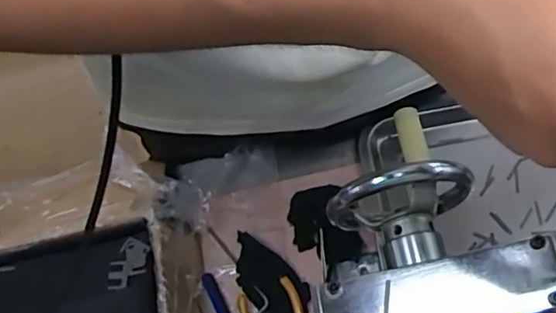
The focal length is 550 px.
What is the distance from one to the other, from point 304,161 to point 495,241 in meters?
0.205

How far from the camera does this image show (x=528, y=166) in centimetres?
50.5

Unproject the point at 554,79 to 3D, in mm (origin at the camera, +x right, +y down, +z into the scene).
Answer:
(90, -25, 166)

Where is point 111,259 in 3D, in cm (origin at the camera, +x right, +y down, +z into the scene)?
(-13.9, 9.0, 51.0)

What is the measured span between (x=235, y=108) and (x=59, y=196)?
20.8 cm

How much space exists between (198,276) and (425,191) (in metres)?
0.257

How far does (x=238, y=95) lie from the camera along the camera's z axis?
0.403 meters

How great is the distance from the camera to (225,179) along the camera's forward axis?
57.0 centimetres

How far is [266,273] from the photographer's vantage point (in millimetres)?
519

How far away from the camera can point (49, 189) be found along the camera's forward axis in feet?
1.804

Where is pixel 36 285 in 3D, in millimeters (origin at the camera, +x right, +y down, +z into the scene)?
(-195, 108, 501)

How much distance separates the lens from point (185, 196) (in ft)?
1.715

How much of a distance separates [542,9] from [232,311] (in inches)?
16.34

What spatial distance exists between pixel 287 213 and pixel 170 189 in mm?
111

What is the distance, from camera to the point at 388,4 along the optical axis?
19.3 cm

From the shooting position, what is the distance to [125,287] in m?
0.502

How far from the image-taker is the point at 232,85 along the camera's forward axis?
1.268ft

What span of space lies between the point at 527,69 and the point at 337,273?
350 mm

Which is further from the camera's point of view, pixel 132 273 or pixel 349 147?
pixel 349 147
